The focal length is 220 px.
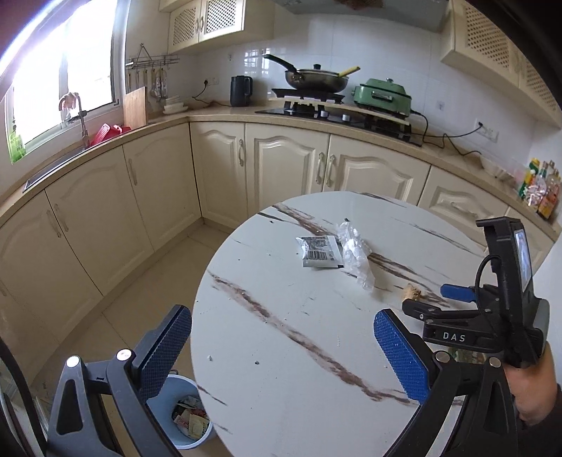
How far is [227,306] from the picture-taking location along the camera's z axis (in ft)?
0.802

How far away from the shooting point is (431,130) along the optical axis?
949mm

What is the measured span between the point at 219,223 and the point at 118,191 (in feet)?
2.357

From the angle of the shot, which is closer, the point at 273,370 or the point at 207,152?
the point at 273,370

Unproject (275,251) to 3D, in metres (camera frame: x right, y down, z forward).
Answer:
(-0.011, 0.008, 0.320)

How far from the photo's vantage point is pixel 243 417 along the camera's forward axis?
15.2 cm

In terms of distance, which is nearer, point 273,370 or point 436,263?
point 273,370

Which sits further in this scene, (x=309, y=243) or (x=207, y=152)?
(x=207, y=152)

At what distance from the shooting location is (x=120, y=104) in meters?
0.933

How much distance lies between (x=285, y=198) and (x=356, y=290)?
845 millimetres

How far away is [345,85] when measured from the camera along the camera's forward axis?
2.779 feet

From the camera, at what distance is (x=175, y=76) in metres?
1.195

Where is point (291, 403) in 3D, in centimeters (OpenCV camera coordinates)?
(0.7, 14.5, 16.6)

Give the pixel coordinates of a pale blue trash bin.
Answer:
[191, 417]

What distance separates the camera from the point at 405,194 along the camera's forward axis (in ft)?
2.523

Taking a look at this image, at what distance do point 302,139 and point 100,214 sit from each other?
3.110 ft

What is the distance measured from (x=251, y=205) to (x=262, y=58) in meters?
1.073

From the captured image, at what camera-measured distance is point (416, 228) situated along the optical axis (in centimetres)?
39.4
